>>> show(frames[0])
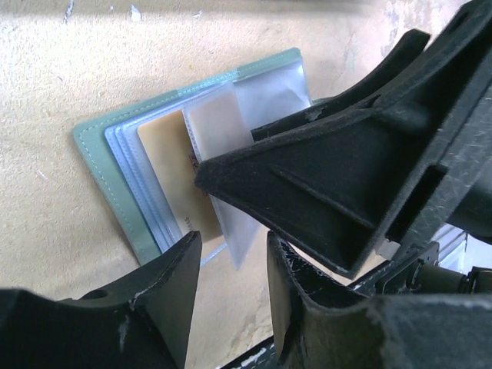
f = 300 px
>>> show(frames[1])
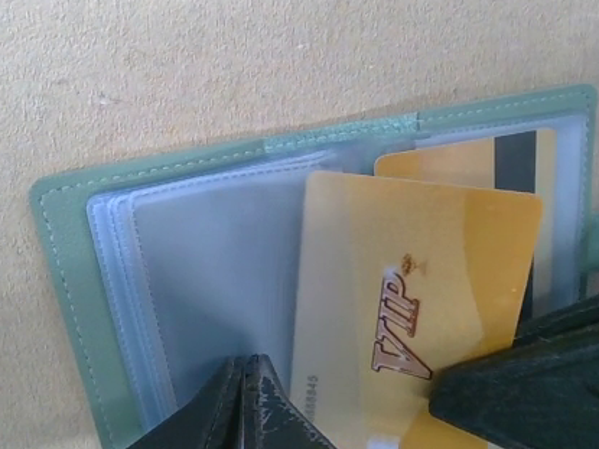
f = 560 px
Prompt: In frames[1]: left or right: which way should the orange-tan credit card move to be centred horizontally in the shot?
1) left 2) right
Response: 1) left

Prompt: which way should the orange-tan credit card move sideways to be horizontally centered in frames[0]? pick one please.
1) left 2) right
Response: 2) right

